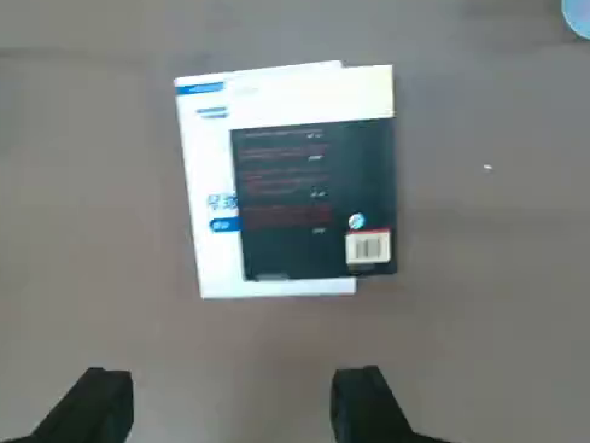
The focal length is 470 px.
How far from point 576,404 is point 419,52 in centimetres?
43.7

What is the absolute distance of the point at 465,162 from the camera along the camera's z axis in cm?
51.1

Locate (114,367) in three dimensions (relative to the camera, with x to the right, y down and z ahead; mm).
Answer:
(-239, 193, 596)

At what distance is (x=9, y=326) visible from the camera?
600mm

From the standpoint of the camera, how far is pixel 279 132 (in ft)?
1.555

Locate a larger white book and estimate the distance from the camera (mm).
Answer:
(212, 184), 494 mm

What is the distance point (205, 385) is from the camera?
1.932 feet

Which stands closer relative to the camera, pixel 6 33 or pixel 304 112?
pixel 304 112

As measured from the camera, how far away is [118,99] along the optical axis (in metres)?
0.530

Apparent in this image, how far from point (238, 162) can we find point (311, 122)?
8.6 cm

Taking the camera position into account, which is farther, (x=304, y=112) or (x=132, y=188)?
(x=132, y=188)

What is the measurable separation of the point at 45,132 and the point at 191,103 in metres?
0.205

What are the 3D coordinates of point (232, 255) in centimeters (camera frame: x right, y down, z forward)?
(-6.9, 3.7, 50.6)

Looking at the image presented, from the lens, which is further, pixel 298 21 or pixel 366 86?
pixel 298 21

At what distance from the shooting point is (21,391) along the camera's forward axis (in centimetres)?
61.7

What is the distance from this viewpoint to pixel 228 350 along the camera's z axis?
57.7 cm

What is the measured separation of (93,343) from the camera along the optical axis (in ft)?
1.944

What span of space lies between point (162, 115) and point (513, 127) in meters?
0.381
